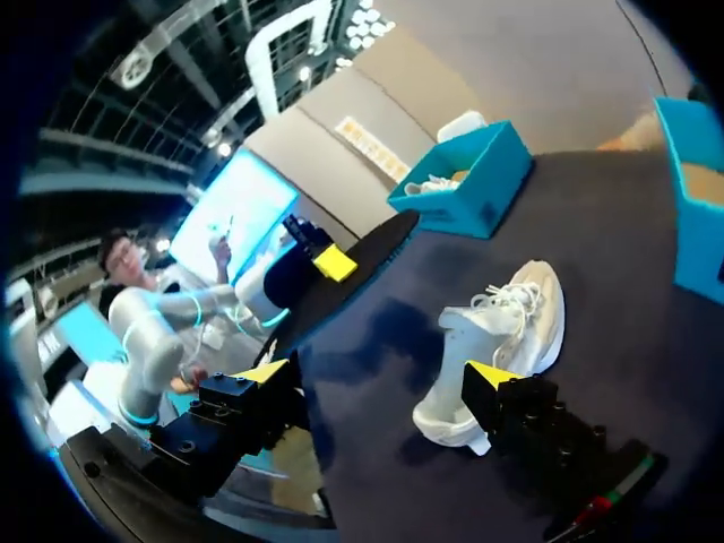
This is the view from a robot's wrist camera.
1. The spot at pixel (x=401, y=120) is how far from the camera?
It's about 214.0 centimetres away.
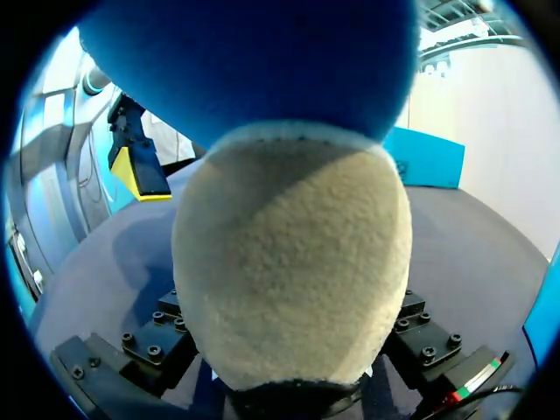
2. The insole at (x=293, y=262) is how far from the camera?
It's about 4.5 centimetres away.
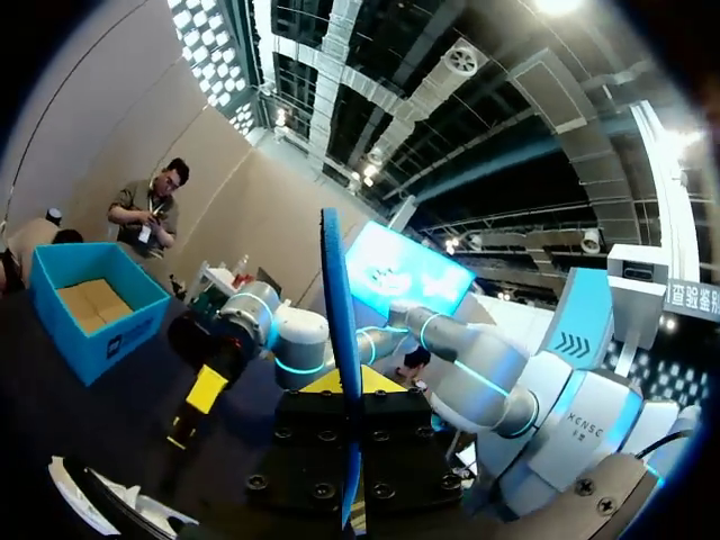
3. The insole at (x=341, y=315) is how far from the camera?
It's about 8.9 centimetres away.
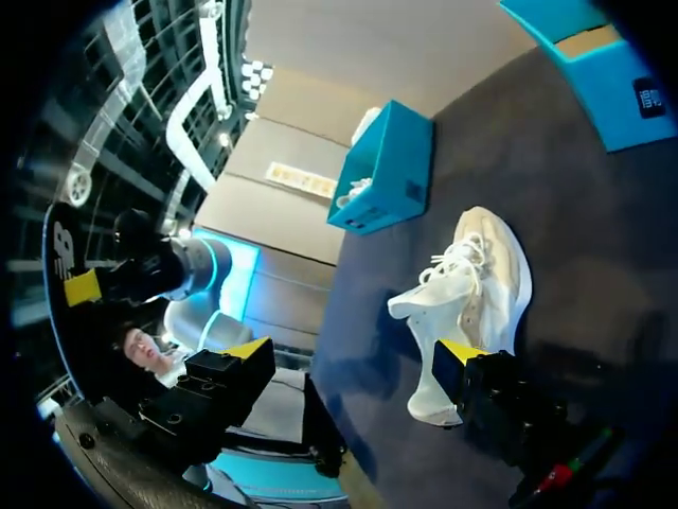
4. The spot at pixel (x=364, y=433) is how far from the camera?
It's about 42.3 centimetres away.
